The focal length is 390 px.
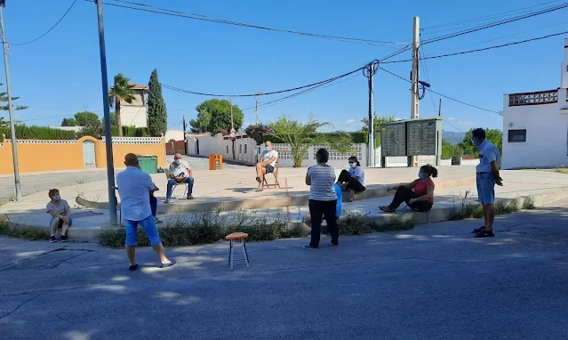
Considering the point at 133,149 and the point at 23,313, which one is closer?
the point at 23,313

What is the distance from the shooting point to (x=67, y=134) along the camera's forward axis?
36625mm

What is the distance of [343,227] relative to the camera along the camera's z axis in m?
7.20

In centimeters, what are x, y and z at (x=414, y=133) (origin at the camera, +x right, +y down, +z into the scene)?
(620, -171, 1873)

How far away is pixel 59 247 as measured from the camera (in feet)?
22.4

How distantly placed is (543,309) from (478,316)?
0.66m

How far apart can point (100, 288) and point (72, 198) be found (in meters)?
8.46

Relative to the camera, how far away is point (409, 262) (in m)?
5.40

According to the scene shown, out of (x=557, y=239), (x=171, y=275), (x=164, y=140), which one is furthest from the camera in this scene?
(x=164, y=140)

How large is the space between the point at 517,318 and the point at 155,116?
46.7 meters

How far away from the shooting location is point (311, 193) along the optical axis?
20.1 feet

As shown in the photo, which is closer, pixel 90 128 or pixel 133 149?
pixel 133 149

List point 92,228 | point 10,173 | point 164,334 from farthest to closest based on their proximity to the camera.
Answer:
point 10,173 > point 92,228 > point 164,334

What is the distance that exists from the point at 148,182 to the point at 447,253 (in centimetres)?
437

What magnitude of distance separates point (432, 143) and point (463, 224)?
34.7 feet

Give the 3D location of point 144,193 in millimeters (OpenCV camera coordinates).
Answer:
(-1885, 318, 5332)

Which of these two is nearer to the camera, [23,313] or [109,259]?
[23,313]

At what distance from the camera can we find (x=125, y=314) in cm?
390

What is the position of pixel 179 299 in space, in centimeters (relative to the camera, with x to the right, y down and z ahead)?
(-114, 140, 428)

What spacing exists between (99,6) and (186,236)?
4.62m

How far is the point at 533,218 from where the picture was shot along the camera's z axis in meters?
8.07

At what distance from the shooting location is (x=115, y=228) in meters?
7.22

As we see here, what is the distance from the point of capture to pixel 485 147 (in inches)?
256
